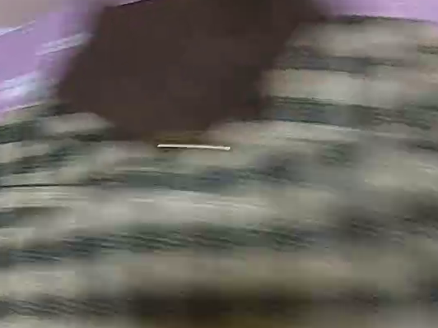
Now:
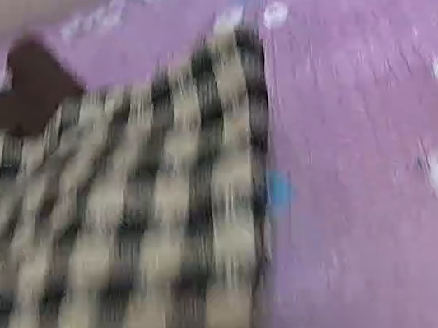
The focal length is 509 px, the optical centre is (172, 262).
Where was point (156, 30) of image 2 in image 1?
out of view
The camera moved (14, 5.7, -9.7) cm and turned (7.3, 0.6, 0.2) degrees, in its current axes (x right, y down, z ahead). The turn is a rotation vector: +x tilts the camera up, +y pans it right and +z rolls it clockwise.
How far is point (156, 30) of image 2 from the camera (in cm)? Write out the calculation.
In image 1: out of view, so can't triangulate
Estimated depth ~ 36.8 cm
